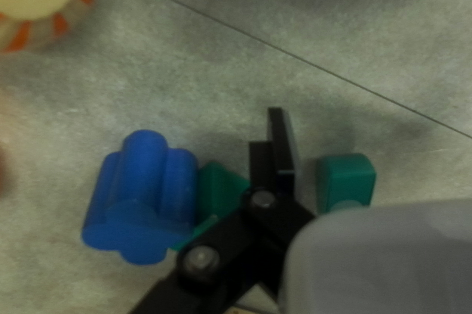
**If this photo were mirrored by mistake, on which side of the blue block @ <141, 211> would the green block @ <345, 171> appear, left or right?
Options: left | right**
left

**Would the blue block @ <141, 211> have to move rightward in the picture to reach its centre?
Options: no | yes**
yes

